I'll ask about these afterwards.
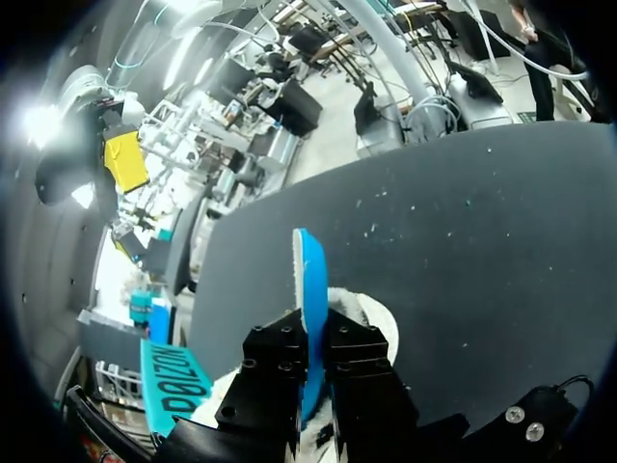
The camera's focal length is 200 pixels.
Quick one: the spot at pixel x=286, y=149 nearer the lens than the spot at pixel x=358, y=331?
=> no
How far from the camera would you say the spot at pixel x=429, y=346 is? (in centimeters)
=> ~12.1 cm
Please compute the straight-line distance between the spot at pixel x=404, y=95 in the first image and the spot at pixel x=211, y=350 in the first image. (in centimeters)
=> ~197.6 cm
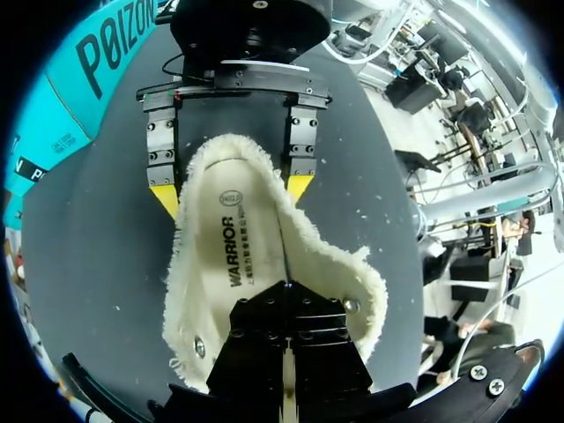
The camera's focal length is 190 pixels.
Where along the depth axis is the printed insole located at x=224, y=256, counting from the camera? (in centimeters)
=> ~12.6 cm
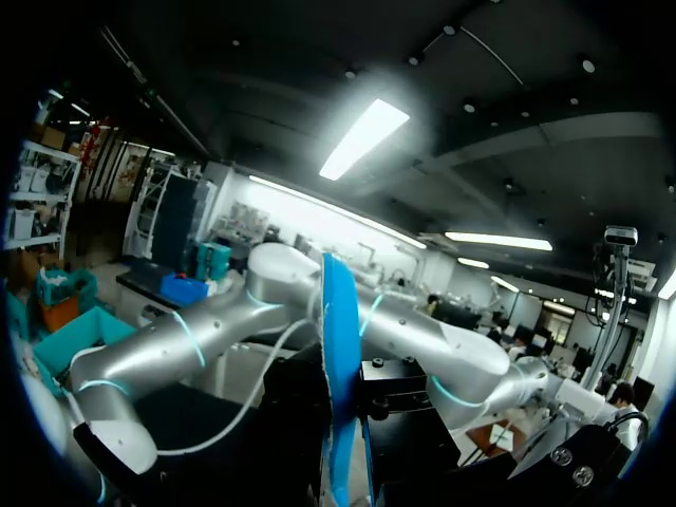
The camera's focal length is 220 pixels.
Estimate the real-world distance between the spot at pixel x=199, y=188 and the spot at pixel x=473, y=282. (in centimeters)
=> ~733.1 cm
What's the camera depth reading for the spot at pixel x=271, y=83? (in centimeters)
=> ~202.0 cm
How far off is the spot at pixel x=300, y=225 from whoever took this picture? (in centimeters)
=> ~653.7 cm
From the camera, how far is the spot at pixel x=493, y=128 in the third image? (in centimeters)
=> ~163.2 cm
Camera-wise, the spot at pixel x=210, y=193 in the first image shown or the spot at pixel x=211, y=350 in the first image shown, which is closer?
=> the spot at pixel x=211, y=350 in the first image shown
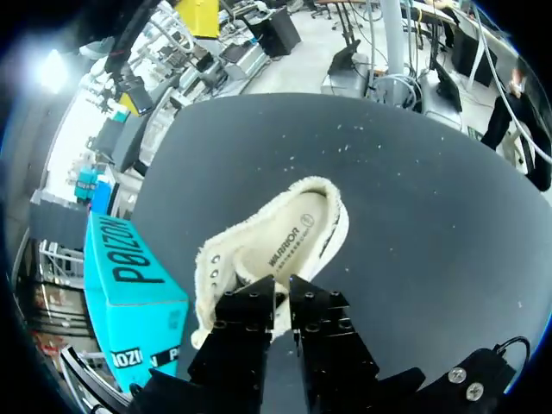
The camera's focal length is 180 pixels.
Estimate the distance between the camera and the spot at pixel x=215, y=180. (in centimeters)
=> ~29.7 cm
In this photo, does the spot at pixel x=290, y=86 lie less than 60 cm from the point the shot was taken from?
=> no
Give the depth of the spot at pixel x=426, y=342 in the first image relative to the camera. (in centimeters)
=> ~12.4 cm
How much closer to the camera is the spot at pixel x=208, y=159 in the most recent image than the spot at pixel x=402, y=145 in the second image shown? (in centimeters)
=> 112.8 cm
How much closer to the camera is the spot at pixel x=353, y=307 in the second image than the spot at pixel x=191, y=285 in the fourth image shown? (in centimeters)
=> 18.7 cm
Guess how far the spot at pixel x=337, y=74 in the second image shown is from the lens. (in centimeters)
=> ~24.4 cm
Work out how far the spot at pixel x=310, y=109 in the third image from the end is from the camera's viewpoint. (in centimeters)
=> ~11.6 cm
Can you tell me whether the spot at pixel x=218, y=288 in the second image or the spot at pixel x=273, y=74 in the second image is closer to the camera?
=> the spot at pixel x=273, y=74 in the second image
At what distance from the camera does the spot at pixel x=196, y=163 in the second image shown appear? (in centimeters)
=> ~10.7 cm
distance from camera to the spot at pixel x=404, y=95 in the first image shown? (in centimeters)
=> ~129.2 cm
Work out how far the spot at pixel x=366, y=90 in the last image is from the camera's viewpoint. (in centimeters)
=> ~75.8 cm
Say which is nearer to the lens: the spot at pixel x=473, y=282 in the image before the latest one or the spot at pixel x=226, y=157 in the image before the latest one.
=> the spot at pixel x=226, y=157 in the image before the latest one
